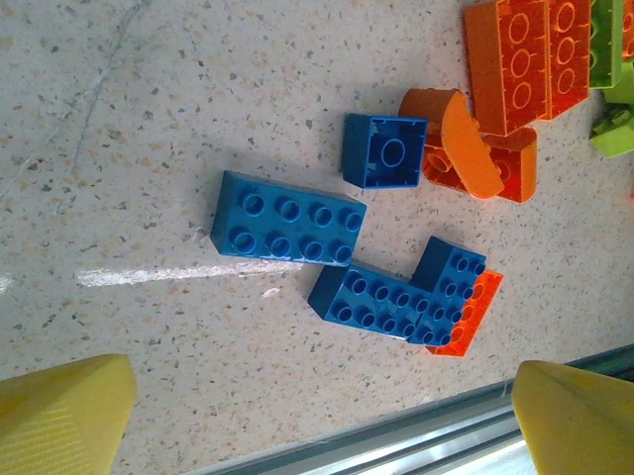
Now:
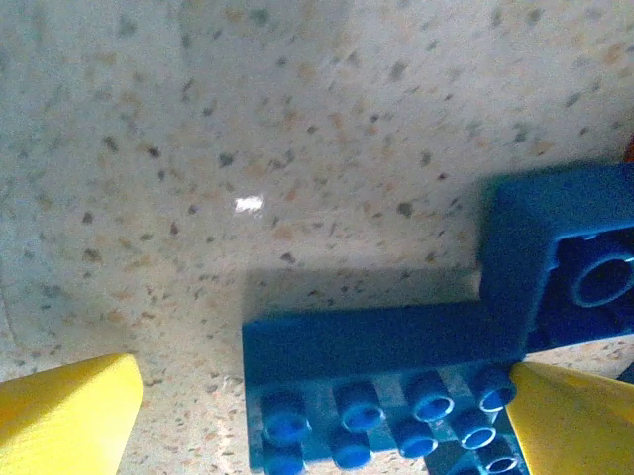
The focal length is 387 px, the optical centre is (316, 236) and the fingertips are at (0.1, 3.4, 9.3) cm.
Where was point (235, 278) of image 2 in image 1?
[221, 148]
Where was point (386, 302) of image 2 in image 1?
[297, 182]
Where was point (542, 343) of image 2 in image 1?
[372, 184]
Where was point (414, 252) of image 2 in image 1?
[311, 151]
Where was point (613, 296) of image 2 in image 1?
[397, 161]
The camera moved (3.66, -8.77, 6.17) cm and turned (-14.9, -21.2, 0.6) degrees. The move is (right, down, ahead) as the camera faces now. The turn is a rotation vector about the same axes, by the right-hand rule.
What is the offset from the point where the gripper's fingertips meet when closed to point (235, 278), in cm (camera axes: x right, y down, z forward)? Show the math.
Same point in image 1: (221, 148)
Lens distortion: small
Without the rotation = (221, 148) rotated by (14.9, 21.2, -0.6) degrees = (363, 36)
Parallax in y = 36 - 278 = -242 px
Pixels from centre = 36 - 236 = -200 px
Depth = (focal length × move down - pixels from centre × move ahead) / parallax = (387 × (-8.77) - (-200) × 6.17) / (-242) = (-3393.99 - (-1234)) / (-242) = -2159.99 / (-242) = 8.9 cm
Right of the camera = (x - centre x) × depth / focal length = (235 - 316) × 8.9 / 387 = -1.9 cm
Down from the camera = (y - centre y) × depth / focal length = (278 - 236) × 8.9 / 387 = 1.0 cm
From the fingertips = (right, down, depth) - fingertips = (-1.9, 1.0, 8.9) - (0.1, 3.4, 9.3) = (-2.0, -2.4, -0.4) cm
Is that point where the fingertips would close? no
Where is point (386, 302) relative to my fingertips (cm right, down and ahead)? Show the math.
Same point in image 1: (297, 182)
Lens distortion: small
Without the rotation = (297, 182) rotated by (14.9, 21.2, -0.6) degrees = (449, 65)
Parallax in y = 65 - 302 = -237 px
Pixels from centre = 65 - 236 = -171 px
Depth = (focal length × move down - pixels from centre × move ahead) / parallax = (387 × (-8.77) - (-171) × 6.17) / (-237) = (-3393.99 - (-1055.07)) / (-237) = -2338.92 / (-237) = 9.9 cm
Right of the camera = (x - centre x) × depth / focal length = (386 - 316) × 9.9 / 387 = 1.8 cm
Down from the camera = (y - centre y) × depth / focal length = (302 - 236) × 9.9 / 387 = 1.7 cm
From the fingertips = (right, down, depth) - fingertips = (1.8, 1.7, 9.9) - (0.1, 3.4, 9.3) = (1.7, -1.7, 0.6) cm
Is that point where the fingertips would close? maybe
